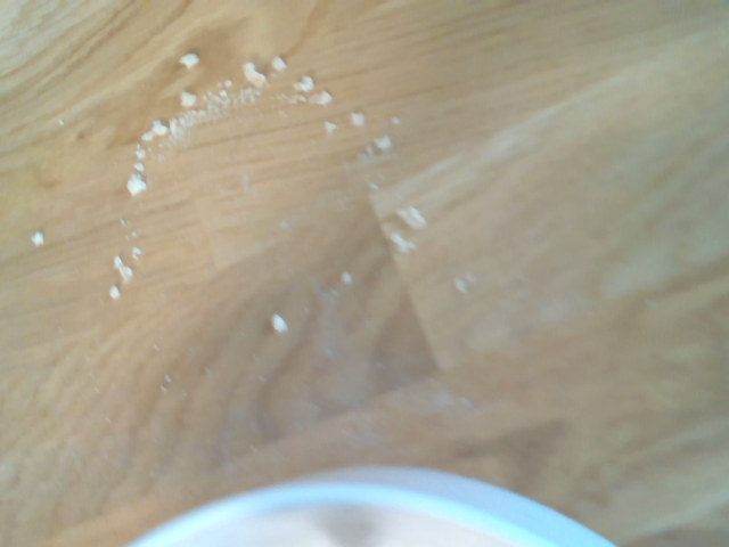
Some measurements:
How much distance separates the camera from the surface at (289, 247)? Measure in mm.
194 millimetres
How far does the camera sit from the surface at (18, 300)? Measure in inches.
8.6 inches
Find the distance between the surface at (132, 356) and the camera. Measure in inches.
8.0 inches
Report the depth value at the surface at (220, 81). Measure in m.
0.210 metres
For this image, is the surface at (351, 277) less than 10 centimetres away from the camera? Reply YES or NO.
NO
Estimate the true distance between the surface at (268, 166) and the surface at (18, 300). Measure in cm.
9.1 centimetres
